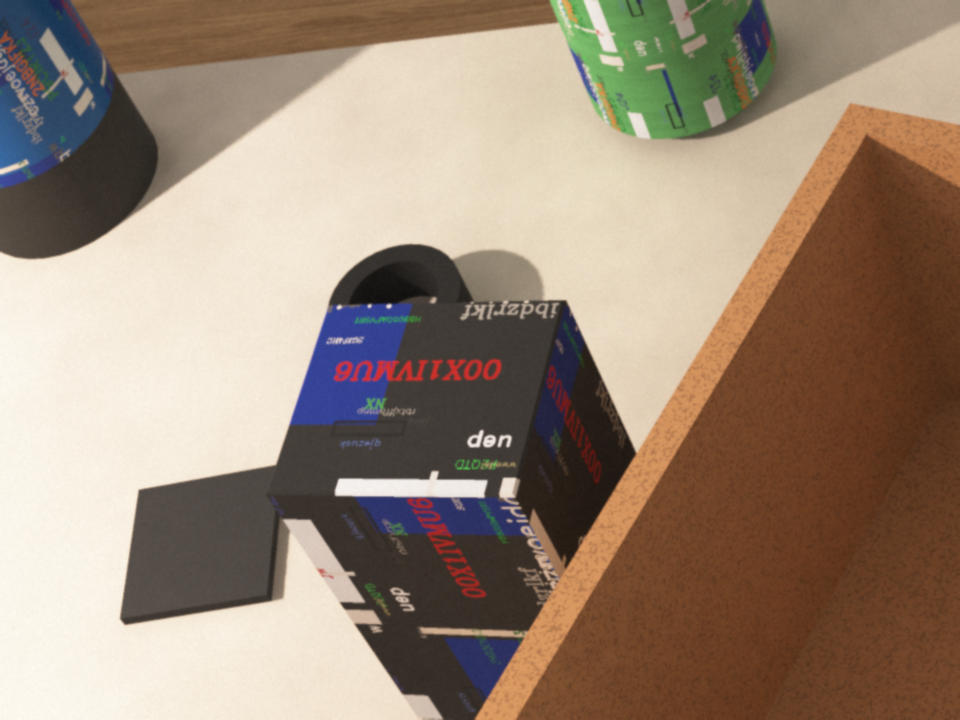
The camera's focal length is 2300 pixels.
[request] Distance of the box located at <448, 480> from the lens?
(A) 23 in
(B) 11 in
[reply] (A) 23 in
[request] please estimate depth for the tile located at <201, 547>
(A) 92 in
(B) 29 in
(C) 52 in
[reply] (B) 29 in
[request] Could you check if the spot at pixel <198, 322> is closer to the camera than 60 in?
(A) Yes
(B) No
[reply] (A) Yes
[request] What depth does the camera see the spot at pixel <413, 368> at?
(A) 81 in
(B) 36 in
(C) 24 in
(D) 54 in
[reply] (C) 24 in
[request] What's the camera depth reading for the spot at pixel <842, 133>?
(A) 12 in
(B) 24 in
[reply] (B) 24 in
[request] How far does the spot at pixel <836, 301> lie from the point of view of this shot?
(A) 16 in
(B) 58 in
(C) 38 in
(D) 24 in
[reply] (D) 24 in
